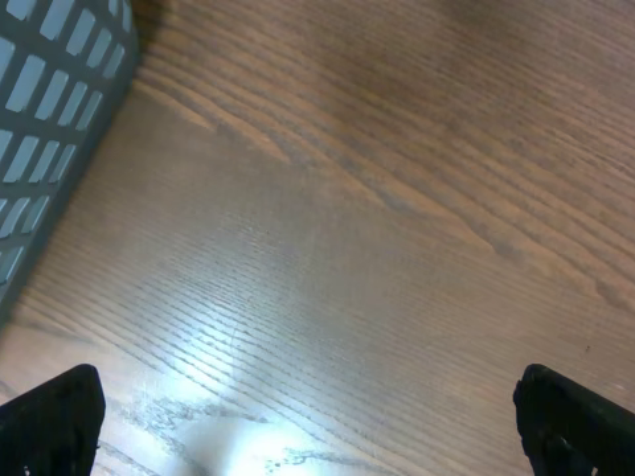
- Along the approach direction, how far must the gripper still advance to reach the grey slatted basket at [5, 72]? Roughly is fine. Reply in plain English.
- Around 12 centimeters to go.
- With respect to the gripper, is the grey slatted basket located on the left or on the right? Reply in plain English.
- The answer is left.
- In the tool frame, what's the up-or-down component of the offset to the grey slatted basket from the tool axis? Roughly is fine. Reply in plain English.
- Roughly 6 centimeters up.
